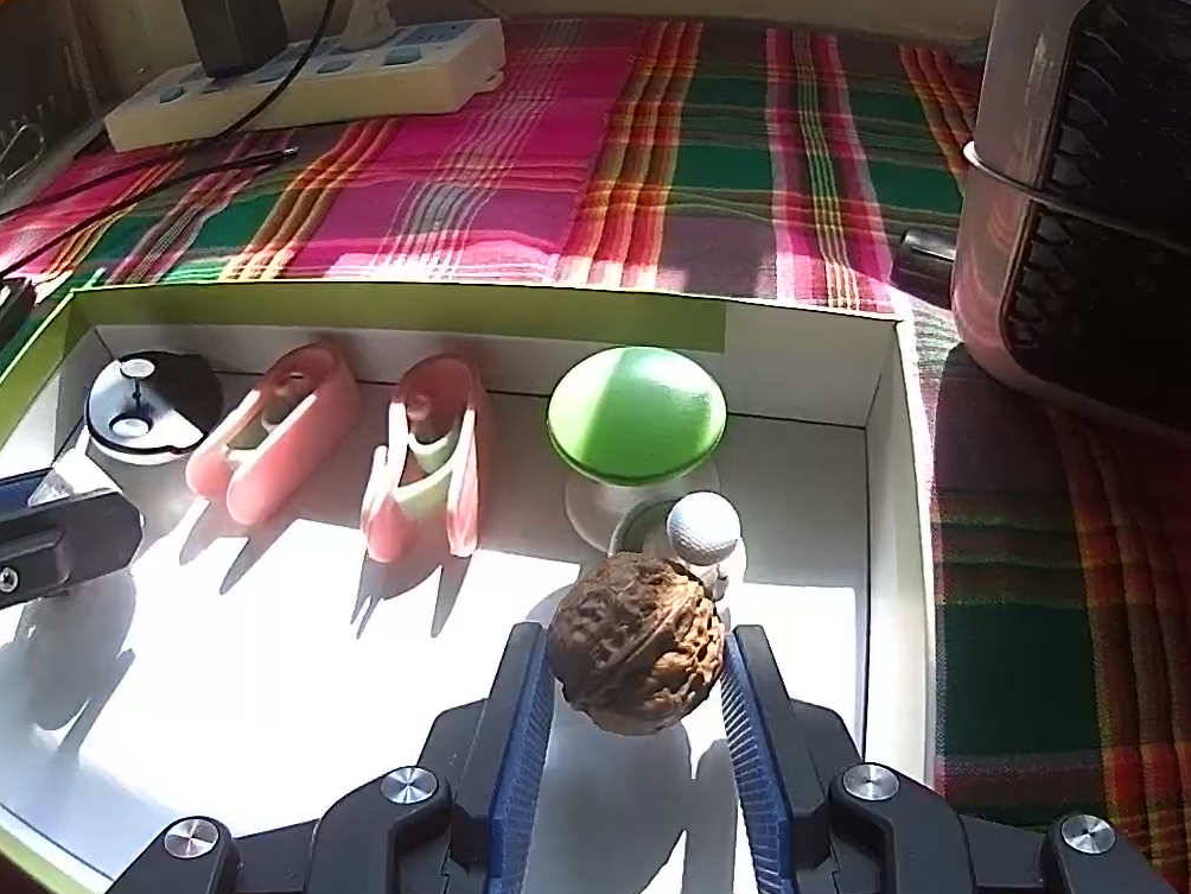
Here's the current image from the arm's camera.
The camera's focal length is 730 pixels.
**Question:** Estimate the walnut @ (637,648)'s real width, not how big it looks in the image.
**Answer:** About 28 millimetres.

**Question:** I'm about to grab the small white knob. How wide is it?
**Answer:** About 12 millimetres.

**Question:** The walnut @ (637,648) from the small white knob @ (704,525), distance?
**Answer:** About 25 millimetres.

